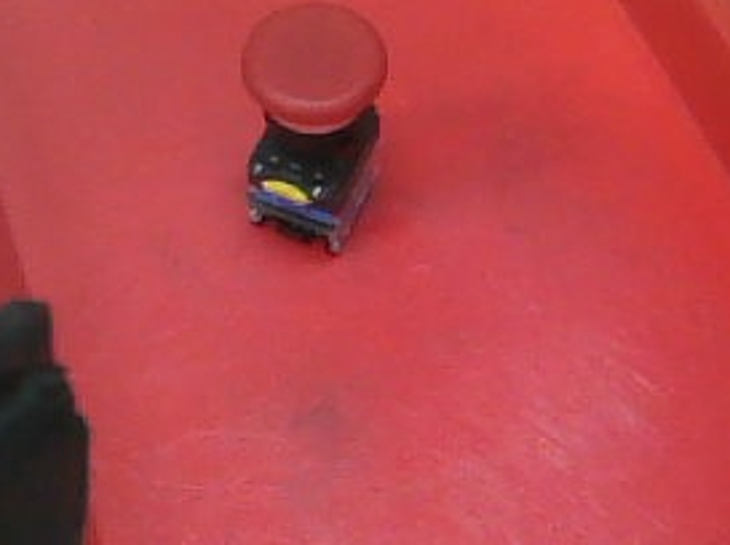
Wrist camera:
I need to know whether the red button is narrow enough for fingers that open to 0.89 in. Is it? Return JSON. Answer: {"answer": false}
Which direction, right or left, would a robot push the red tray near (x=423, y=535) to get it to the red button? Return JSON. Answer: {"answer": "left"}
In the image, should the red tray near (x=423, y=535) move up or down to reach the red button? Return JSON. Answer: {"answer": "up"}
